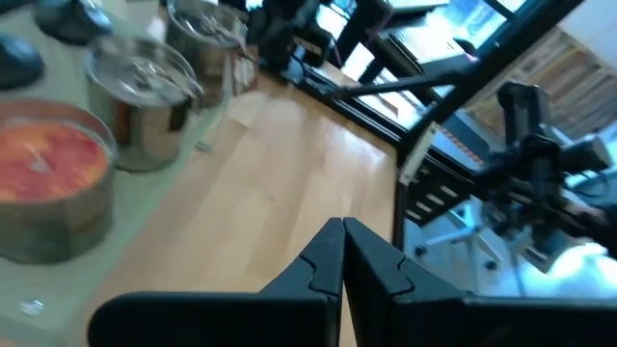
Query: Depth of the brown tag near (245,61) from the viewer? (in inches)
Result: It's roughly 13.0 in from the lens.
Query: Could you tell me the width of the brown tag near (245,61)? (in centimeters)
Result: Just about 3.0 cm.
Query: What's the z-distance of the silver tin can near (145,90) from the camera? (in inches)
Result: Somewhere near 9.2 in.
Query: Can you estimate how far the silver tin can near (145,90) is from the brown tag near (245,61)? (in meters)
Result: 0.125 m or so.
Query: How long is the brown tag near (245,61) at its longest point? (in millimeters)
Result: I'd say 43 mm.
